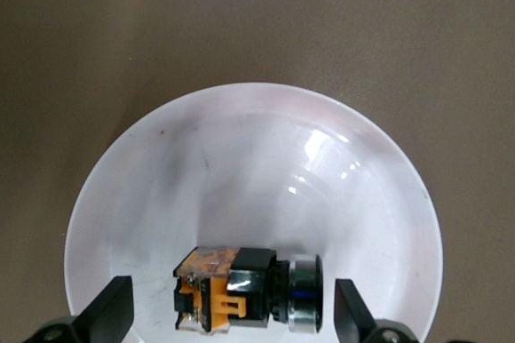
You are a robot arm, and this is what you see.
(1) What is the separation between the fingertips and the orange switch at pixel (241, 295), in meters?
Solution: About 0.016 m from the orange switch at pixel (241, 295).
